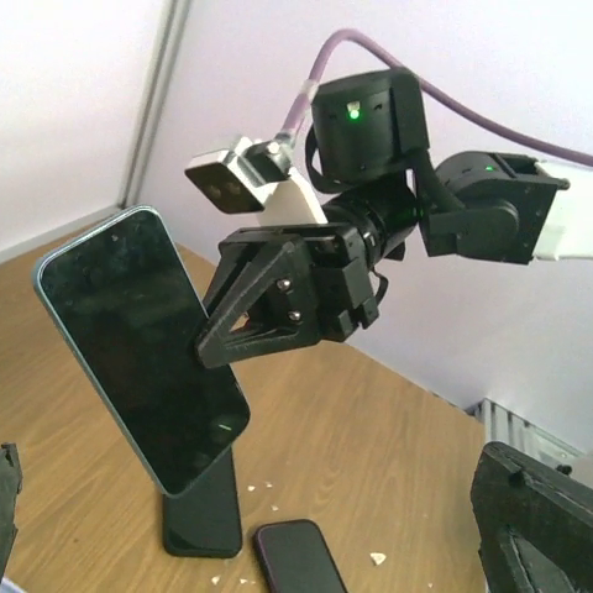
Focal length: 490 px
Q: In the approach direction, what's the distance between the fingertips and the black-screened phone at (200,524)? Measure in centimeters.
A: 24.7
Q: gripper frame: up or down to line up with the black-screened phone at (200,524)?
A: down
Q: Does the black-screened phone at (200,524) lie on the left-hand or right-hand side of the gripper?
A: left
